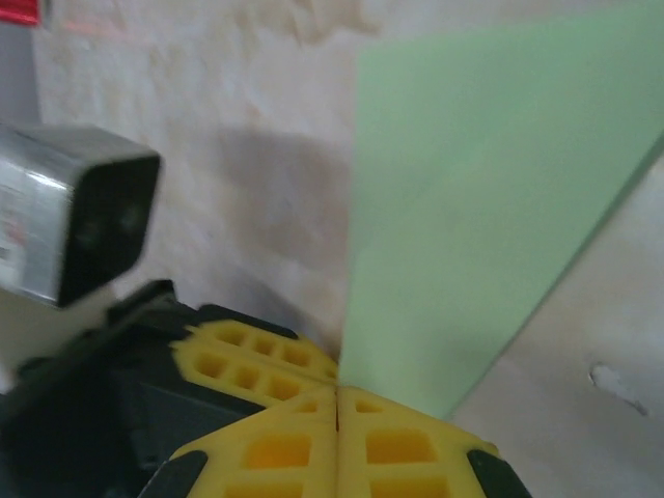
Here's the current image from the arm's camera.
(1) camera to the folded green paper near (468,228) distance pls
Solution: approx. 10.4cm
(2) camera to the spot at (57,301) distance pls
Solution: approx. 10.8cm
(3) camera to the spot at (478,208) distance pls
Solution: approx. 10.1cm
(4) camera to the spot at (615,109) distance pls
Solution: approx. 7.8cm
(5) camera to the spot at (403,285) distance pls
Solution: approx. 12.2cm
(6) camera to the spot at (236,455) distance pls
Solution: approx. 6.4cm
